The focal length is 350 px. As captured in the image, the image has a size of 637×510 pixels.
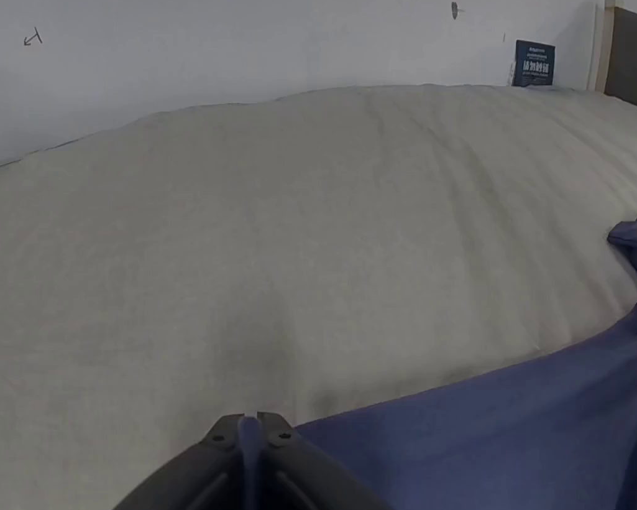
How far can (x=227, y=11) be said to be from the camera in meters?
0.613

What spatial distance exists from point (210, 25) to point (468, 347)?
2.433ft

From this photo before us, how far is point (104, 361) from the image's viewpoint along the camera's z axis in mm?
215

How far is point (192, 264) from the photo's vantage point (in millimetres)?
292

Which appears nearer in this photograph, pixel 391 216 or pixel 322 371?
pixel 322 371

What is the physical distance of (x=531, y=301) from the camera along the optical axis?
253mm

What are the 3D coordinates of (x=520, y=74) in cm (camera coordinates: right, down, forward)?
(61.1, -51.8, 85.9)

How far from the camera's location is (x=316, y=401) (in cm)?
20.0

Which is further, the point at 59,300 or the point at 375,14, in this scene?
the point at 375,14

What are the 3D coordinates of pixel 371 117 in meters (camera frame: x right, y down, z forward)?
(0.093, -0.224, 0.556)

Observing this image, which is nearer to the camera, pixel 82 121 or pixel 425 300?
pixel 425 300

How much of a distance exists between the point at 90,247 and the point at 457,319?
1.141 ft

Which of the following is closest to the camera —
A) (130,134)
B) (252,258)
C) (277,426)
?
(277,426)

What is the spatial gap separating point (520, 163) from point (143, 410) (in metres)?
0.503

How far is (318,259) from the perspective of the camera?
0.293m

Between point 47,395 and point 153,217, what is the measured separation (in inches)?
8.55

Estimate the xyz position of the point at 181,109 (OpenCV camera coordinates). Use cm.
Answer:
(-27.0, -30.5, 65.3)

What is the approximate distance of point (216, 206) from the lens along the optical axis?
0.360m

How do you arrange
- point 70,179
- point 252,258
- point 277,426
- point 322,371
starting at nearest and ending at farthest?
point 277,426
point 322,371
point 252,258
point 70,179

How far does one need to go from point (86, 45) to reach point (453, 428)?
871 mm

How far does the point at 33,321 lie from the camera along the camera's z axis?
238mm

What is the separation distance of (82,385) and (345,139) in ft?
1.419

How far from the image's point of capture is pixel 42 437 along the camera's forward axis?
164mm
